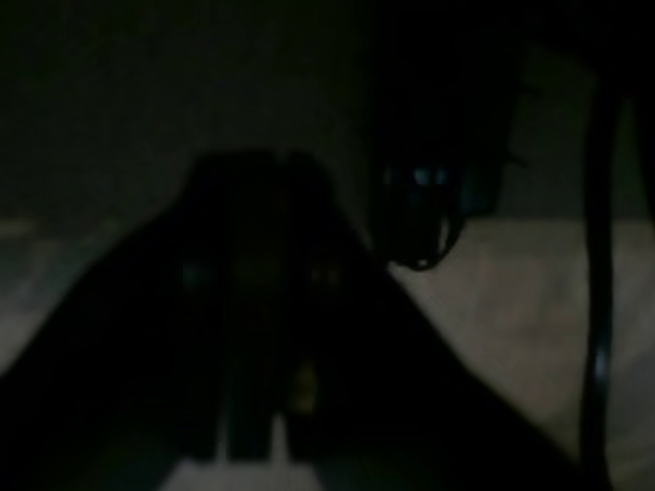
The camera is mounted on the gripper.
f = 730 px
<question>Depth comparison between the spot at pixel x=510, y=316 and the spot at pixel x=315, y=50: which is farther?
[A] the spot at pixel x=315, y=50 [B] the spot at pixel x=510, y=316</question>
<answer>B</answer>
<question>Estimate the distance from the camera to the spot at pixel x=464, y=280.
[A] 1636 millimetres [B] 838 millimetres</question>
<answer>B</answer>
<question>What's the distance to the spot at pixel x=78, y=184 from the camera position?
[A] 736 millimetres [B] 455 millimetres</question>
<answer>A</answer>
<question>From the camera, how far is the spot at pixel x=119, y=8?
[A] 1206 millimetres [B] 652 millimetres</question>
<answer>B</answer>
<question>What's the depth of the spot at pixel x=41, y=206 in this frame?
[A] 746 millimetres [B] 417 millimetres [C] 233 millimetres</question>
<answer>A</answer>
